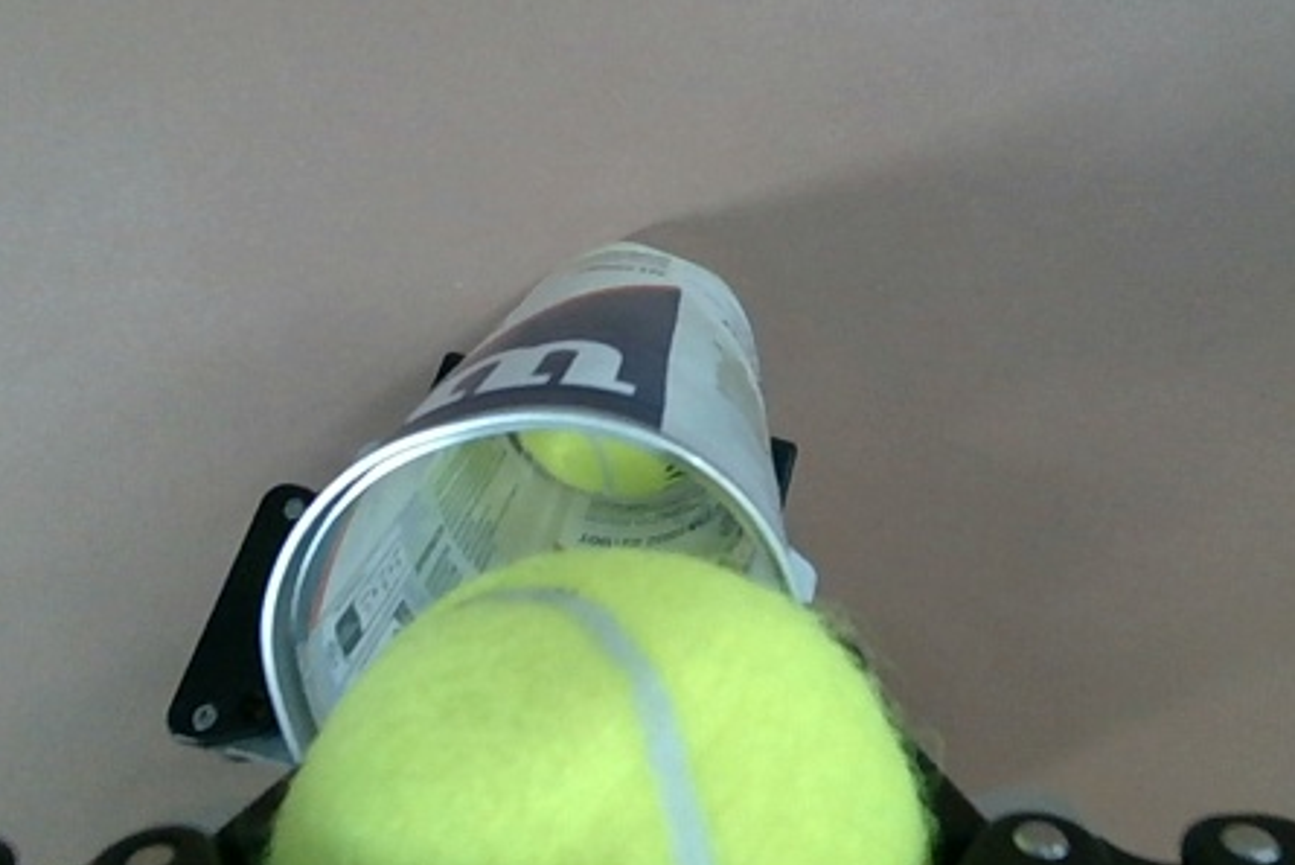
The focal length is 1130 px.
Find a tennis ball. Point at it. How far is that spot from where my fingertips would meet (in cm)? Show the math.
Where the fingertips would meet: pixel (628, 711), depth ≈ 16.4 cm
Tennis ball: pixel (615, 776), depth ≈ 9.5 cm
Ahead = object depth - fingertip depth = 9.5 - 16.4 = -6.9 cm
Right of the fingertips ≈ 0.3 cm
Down from the fingertips ≈ -2.0 cm
Distance = √(ahead² + right² + down²) = √((-6.9)² + 0.3² + (-2.0)²) = 7.2 cm
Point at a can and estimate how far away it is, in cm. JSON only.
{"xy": [627, 356], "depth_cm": 19.8}
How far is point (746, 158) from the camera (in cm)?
34.2
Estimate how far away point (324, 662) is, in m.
0.183
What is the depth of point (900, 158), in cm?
34.3
